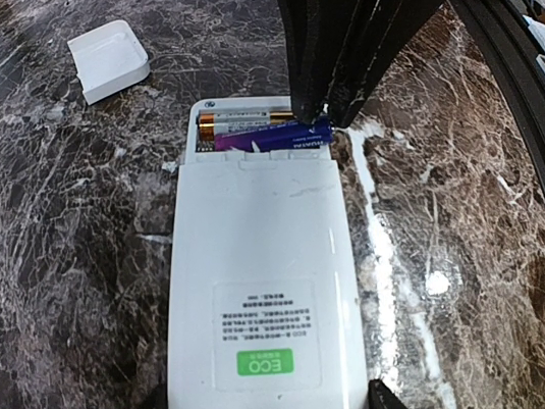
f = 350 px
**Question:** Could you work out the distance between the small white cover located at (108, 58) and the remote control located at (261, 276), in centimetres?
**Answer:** I get 13.9cm.

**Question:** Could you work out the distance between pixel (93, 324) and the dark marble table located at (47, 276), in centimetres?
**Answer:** I get 2.8cm.

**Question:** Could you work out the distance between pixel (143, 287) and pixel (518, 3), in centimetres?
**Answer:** I get 38.7cm.

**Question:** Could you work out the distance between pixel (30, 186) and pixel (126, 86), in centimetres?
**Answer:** I get 6.6cm.

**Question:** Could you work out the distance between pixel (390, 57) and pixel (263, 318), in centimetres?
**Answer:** I get 8.3cm.

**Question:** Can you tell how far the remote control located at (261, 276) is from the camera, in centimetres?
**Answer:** About 9.7cm.

